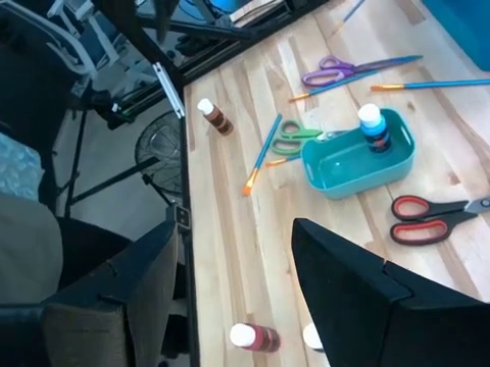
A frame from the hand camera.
Taken left-right from the claw, the white cap seen at column 242, row 332 is located 3.1 centimetres right.
The gripper's remaining advance to be level with the red scissors seen at column 441, row 215 is 30.0 centimetres.
Compared with the jaws, the red scissors seen at column 441, row 215 is off to the right.
From the hand camera's perspective, the white cap seen at column 242, row 332 is offset from the gripper centerline by 28.1 centimetres down.
The white cap seen at column 242, row 332 lies ahead of the gripper tips, along the gripper axis, by 23.5 centimetres.
